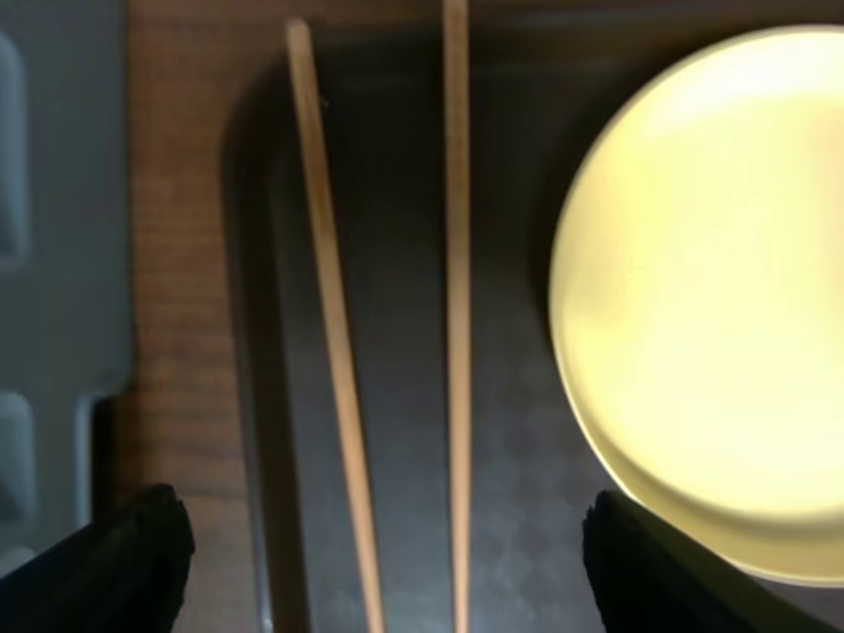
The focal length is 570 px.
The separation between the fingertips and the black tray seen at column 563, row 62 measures 7 inches.
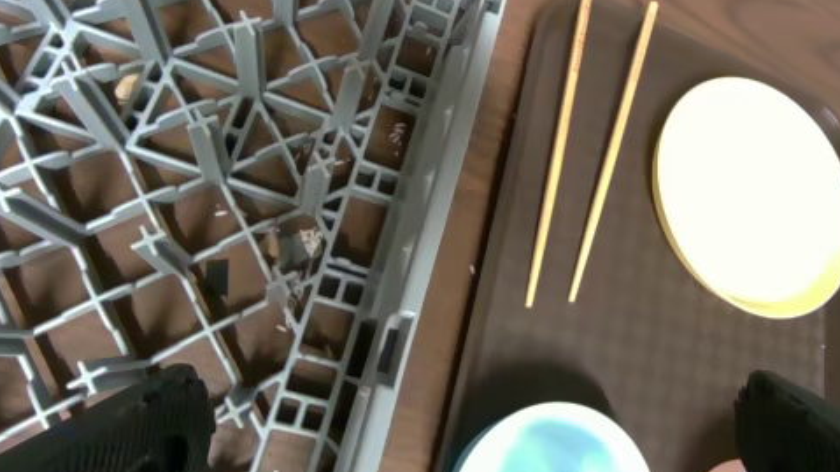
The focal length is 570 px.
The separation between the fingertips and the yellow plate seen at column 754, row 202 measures 16 inches.
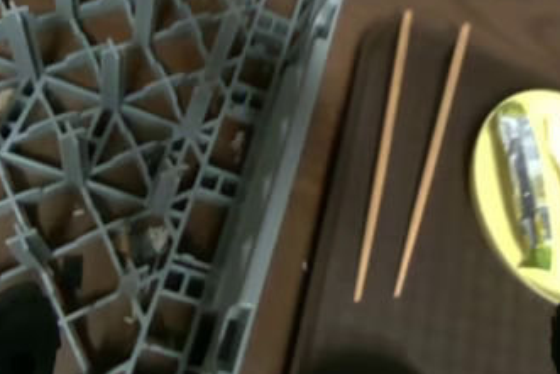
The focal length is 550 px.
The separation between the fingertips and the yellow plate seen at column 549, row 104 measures 18 inches.
